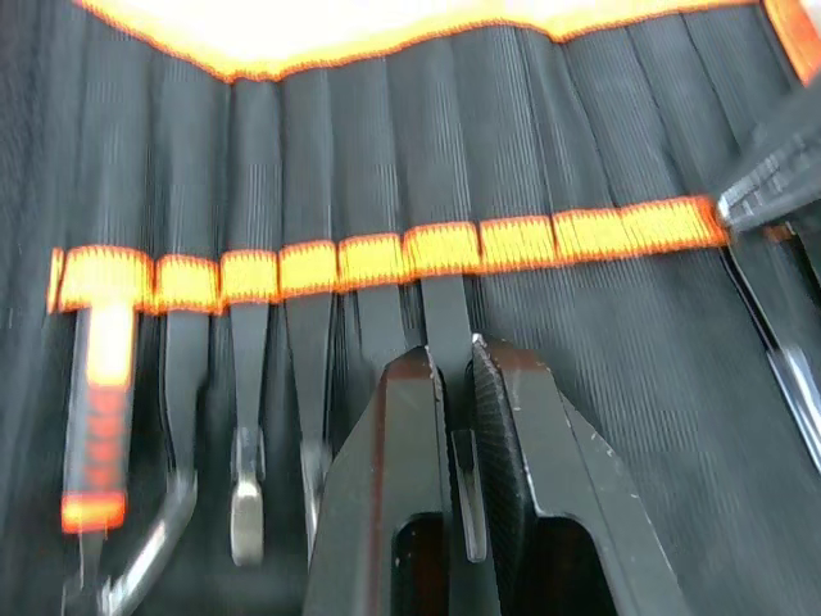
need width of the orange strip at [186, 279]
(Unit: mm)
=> 12 mm
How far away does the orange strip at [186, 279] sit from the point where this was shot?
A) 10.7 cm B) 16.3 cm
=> A
